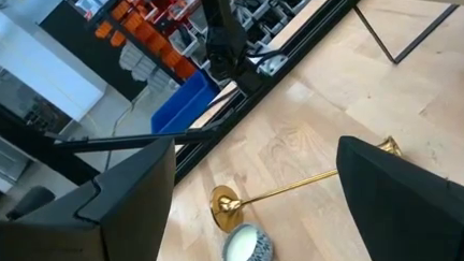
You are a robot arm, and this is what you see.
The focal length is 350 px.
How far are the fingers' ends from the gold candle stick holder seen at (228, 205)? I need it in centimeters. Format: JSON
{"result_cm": 39.5}
